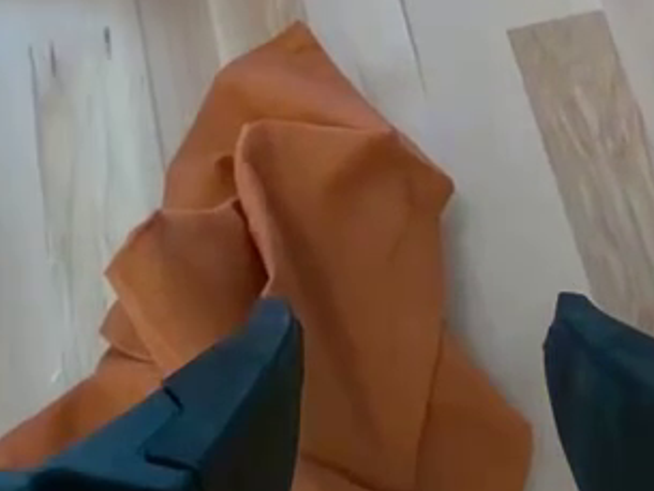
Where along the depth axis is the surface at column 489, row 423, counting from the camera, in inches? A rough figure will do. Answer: approximately 10 in
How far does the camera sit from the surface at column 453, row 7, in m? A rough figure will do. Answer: approximately 0.32 m
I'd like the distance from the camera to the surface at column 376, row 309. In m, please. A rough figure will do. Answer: approximately 0.23 m
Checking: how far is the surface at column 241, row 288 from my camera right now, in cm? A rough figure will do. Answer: approximately 19 cm
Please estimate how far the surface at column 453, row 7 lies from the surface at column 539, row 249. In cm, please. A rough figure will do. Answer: approximately 12 cm
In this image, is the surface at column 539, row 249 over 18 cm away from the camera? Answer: yes
